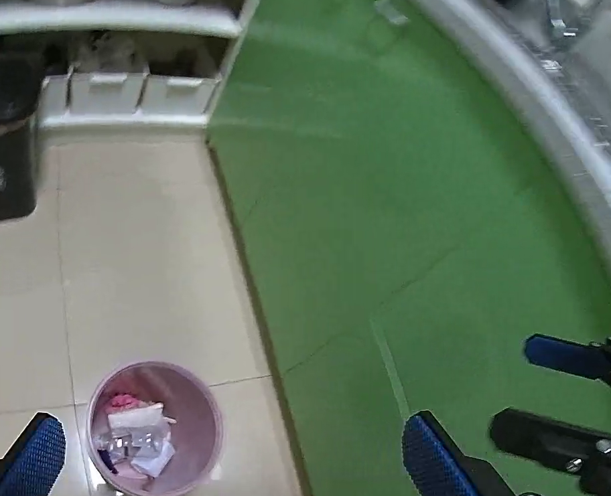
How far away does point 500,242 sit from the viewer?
16.74 inches

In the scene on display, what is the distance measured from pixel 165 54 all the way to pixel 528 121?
3.742ft

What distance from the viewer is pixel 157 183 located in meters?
1.11

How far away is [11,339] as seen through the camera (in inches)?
28.06

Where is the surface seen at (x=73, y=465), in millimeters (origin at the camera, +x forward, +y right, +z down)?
(639, -453, 428)

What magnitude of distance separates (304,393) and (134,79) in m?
0.91

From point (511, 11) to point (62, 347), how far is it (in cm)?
133.2

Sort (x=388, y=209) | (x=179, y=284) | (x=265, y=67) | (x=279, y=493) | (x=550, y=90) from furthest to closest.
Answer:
(x=179, y=284) → (x=265, y=67) → (x=279, y=493) → (x=388, y=209) → (x=550, y=90)

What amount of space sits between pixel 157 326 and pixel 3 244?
0.45m

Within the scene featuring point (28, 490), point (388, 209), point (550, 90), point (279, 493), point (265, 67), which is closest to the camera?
point (28, 490)

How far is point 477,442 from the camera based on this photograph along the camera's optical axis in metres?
0.44

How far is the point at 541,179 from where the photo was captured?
372mm

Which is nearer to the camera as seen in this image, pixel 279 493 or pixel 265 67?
pixel 279 493

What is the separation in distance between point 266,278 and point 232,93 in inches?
20.43

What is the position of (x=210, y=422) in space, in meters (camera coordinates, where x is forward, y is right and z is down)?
(0.591, -0.145, 0.273)

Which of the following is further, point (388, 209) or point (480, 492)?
point (388, 209)

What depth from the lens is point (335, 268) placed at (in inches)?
28.02

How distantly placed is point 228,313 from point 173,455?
40.8cm

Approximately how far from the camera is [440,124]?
488 millimetres

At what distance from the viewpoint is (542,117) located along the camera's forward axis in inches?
13.92

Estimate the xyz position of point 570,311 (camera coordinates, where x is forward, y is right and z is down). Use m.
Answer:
(0.346, 0.267, 0.051)

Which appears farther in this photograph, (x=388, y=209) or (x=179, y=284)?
(x=179, y=284)

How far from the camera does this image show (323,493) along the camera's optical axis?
74.8cm
